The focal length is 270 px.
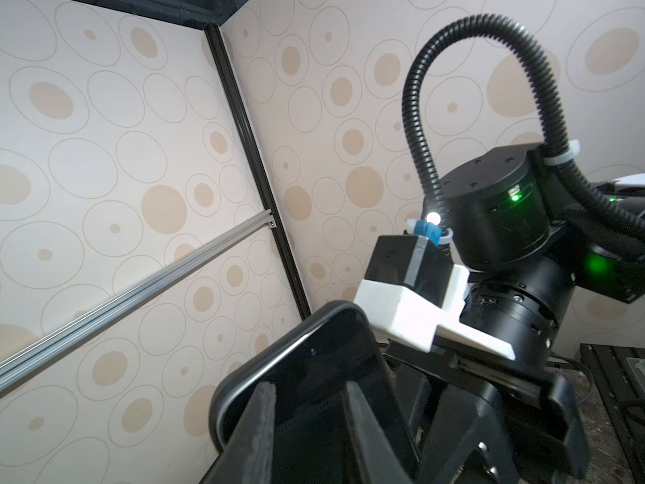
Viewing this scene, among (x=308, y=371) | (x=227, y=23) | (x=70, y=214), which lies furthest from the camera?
(x=227, y=23)

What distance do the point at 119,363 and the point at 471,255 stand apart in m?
0.624

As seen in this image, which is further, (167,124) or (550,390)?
(167,124)

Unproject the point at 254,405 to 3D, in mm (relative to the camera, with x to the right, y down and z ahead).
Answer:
(-20, 45, 78)

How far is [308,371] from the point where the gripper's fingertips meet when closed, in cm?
1.4

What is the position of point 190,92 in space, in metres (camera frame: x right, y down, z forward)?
(-0.347, -0.362, 0.684)

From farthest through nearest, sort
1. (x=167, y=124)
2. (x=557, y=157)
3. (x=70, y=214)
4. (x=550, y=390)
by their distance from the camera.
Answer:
(x=167, y=124) → (x=70, y=214) → (x=557, y=157) → (x=550, y=390)

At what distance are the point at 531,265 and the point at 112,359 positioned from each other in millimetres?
651

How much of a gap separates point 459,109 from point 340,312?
1.985 feet

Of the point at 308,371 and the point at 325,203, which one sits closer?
the point at 308,371

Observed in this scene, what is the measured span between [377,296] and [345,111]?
639 mm

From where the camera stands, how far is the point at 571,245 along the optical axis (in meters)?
0.196

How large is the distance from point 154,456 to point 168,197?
1.702 feet

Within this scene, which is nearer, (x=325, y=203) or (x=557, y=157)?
(x=557, y=157)

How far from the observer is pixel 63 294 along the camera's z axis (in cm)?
43.9

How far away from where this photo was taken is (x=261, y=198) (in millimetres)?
871

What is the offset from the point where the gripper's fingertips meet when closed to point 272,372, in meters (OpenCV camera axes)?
(-0.012, -0.006, 0.005)

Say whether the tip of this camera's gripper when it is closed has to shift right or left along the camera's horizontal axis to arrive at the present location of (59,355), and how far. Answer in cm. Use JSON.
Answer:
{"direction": "left", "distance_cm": 43.7}

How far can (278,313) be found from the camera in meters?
0.896

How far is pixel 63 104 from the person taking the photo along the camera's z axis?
459 millimetres

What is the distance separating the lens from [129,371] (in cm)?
51.6

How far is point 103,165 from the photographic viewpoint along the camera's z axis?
0.505 m

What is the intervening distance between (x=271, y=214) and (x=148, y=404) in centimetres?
55.4

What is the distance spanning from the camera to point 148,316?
1.818 ft

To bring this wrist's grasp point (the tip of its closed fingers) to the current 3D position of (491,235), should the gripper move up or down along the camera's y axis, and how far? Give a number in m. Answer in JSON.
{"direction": "up", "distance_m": 0.055}

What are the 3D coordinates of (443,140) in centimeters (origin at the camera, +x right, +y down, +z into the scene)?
(26.1, -20.8, 60.9)

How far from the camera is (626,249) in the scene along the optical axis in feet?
0.569
